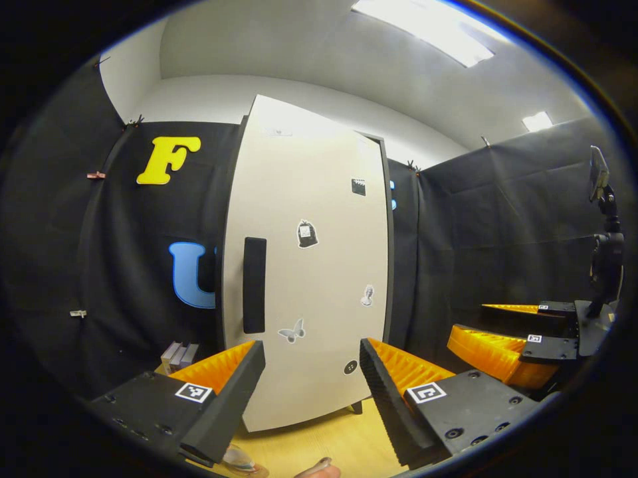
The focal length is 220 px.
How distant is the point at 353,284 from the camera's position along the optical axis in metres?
0.415

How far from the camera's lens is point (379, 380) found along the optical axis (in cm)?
8.6

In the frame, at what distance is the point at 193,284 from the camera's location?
71.5 cm

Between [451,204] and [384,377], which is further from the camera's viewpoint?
[451,204]

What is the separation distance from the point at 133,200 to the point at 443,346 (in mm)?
1811

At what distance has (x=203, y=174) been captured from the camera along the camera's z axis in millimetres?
826

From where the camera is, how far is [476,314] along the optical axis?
32.03 inches

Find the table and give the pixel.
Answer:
[320, 441]

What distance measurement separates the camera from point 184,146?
804mm

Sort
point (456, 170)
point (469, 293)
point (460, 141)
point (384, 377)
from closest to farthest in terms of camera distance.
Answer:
point (384, 377), point (469, 293), point (456, 170), point (460, 141)

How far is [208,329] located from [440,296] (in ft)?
3.960

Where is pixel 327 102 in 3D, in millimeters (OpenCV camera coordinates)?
(74, -1213, 1341)

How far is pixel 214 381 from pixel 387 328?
1.459ft

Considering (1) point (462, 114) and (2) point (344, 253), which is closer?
(2) point (344, 253)

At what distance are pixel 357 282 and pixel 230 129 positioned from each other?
3.509 ft

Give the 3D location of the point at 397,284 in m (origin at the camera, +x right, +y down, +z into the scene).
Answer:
(0.467, 0.304, 1.170)

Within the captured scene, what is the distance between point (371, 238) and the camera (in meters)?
0.450

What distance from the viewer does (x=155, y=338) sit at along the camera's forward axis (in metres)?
0.603
